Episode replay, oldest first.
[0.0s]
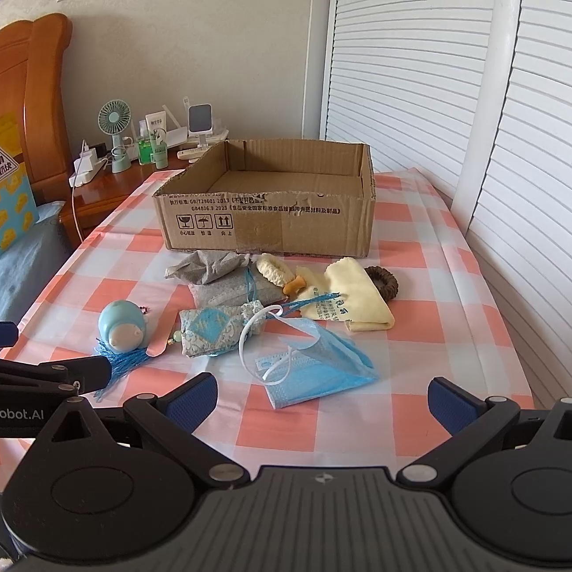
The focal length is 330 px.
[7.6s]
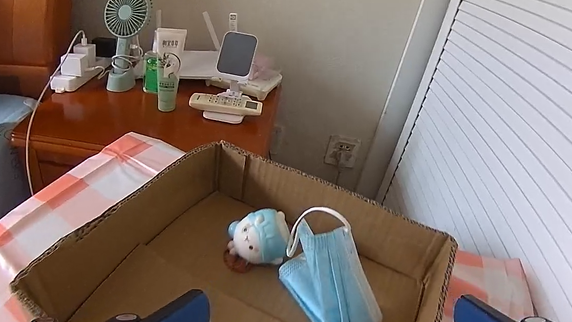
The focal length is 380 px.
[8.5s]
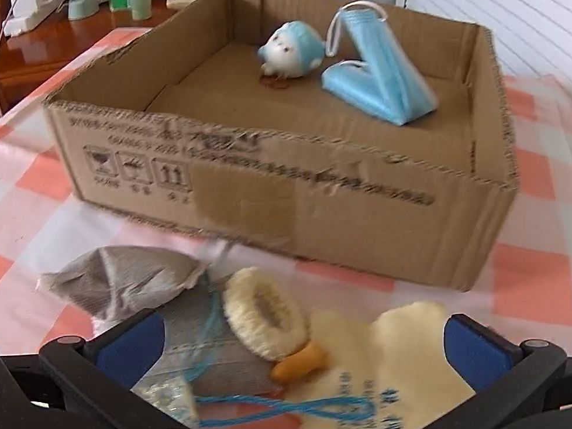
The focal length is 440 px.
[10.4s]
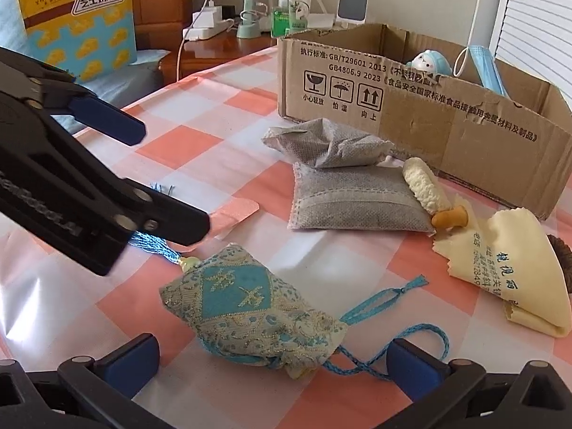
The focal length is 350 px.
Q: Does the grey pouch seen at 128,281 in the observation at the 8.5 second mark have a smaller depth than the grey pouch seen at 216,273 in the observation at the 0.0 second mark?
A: Yes.
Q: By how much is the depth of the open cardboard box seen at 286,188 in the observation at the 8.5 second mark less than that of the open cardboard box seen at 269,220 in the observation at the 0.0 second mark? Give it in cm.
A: 14.4 centimeters.
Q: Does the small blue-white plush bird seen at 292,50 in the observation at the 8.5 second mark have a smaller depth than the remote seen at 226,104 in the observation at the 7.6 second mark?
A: Yes.
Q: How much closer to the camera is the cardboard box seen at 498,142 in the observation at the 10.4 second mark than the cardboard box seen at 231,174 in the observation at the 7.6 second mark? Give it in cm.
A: 17.9 centimeters.
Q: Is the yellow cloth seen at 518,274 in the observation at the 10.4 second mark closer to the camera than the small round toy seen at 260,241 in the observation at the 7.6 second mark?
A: Yes.
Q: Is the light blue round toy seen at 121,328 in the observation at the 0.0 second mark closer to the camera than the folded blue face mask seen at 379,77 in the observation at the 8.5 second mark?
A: Yes.
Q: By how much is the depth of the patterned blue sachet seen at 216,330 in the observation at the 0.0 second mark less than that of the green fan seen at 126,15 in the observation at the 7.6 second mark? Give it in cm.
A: 33.2 centimeters.
